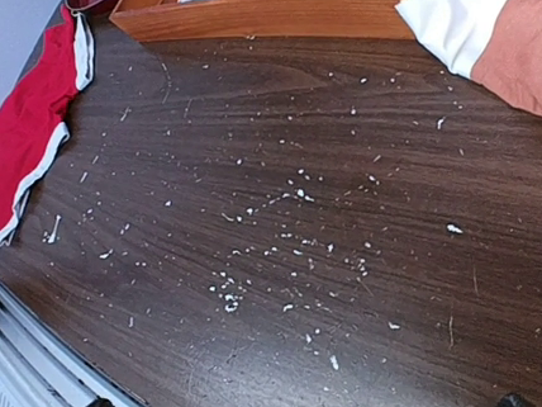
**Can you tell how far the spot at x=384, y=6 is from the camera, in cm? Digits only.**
25.3

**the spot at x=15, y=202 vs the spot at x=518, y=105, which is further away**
spot at x=15, y=202

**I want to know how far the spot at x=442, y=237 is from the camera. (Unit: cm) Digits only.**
22.6

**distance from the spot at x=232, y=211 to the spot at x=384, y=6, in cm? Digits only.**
17.5

